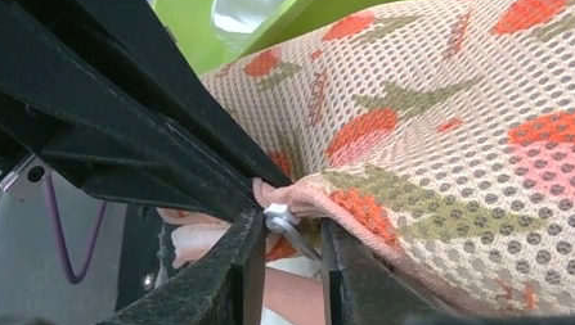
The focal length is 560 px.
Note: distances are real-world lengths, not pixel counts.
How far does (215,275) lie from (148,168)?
0.271 ft

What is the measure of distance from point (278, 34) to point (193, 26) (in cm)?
22.1

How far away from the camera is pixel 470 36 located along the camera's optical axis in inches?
6.02

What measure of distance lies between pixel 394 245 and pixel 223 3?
30.9 centimetres

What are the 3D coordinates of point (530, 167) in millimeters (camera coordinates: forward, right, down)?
(111, 50, 1)

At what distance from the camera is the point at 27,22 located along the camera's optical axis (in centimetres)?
13.9

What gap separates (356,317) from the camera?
76mm

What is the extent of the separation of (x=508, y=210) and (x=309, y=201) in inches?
1.89

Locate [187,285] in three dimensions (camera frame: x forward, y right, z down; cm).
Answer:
(9.2, -1.6, 2.0)

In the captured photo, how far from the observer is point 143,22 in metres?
0.151

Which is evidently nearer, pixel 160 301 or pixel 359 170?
pixel 160 301

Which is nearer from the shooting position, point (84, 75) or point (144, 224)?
point (84, 75)

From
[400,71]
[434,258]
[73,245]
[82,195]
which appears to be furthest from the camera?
[82,195]

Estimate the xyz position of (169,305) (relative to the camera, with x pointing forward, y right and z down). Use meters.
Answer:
(0.084, -0.017, 0.021)

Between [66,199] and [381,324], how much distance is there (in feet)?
2.061

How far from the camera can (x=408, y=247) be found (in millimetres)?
115

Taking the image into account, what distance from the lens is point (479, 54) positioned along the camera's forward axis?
146mm

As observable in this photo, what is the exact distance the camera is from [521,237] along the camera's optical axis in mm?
105

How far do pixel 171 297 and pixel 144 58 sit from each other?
0.081 meters

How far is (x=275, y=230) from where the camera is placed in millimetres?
153

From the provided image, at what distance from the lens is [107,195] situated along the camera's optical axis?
188 millimetres

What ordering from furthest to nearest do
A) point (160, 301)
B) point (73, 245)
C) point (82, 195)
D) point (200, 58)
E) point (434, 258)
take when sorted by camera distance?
point (82, 195) → point (73, 245) → point (200, 58) → point (434, 258) → point (160, 301)

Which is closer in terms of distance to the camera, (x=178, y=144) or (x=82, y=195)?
(x=178, y=144)
